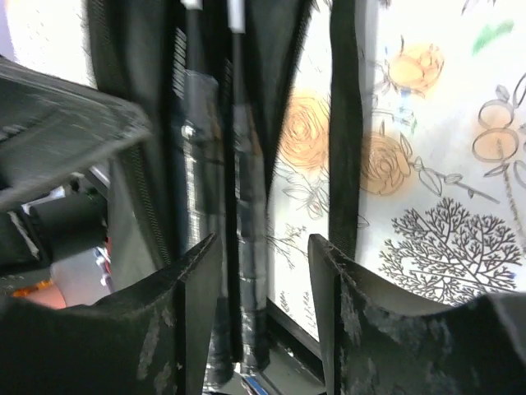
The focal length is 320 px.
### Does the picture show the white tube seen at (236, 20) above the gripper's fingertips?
yes

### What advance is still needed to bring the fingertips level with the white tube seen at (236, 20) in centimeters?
7.9 centimetres

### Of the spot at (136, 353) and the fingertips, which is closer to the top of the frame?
the fingertips

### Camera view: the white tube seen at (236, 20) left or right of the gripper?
left

